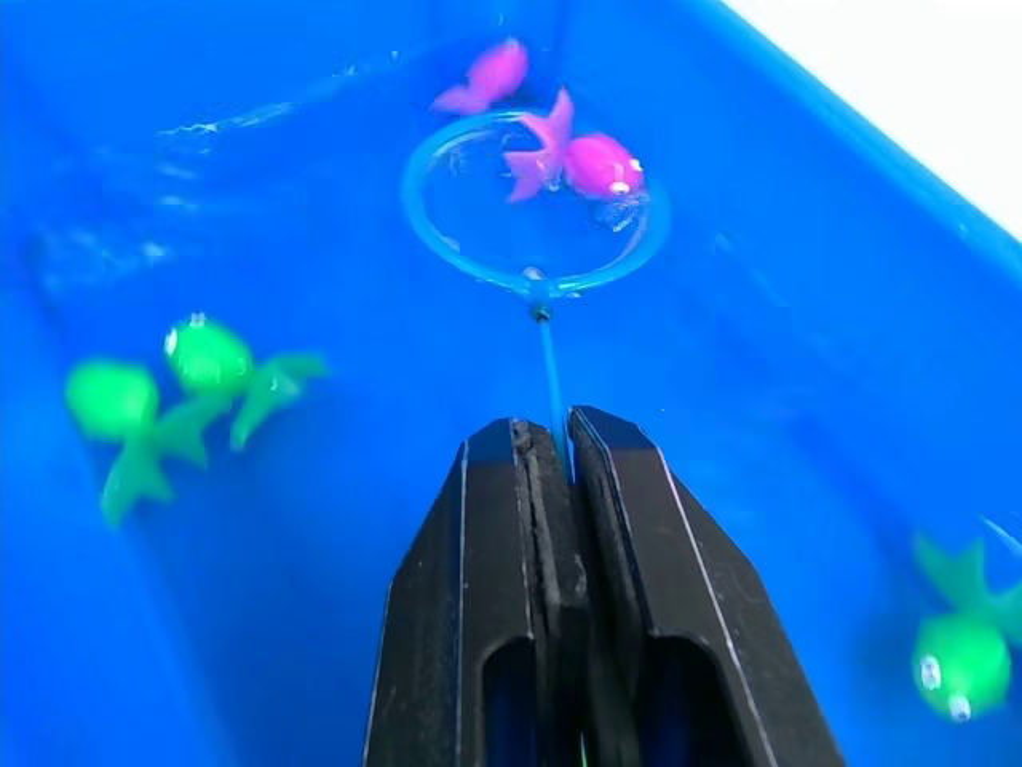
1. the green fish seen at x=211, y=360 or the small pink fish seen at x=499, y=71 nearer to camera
green fish
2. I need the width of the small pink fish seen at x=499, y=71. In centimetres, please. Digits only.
1.4
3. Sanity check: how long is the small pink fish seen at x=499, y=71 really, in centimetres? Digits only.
2.9
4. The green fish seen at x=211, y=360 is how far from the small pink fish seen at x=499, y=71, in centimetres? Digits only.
12.6
